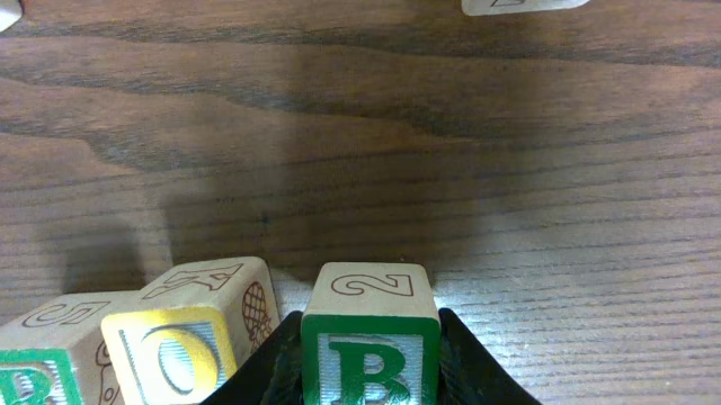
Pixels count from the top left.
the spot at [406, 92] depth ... 97 mm
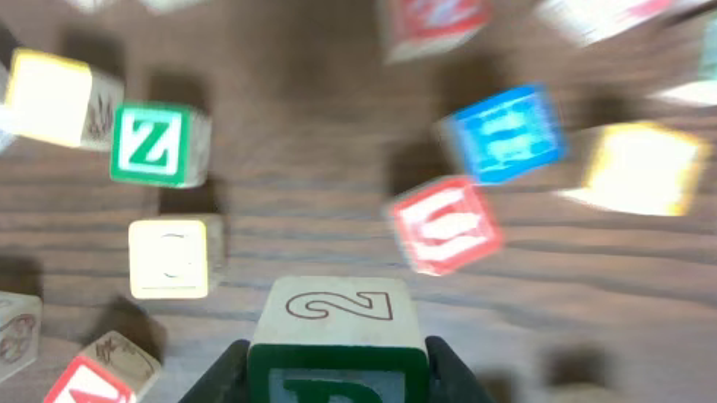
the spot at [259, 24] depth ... 206 mm
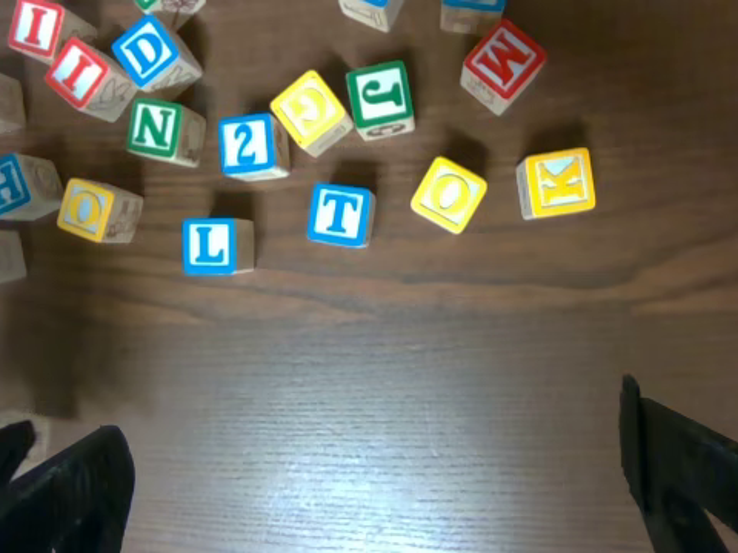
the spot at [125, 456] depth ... 96 mm
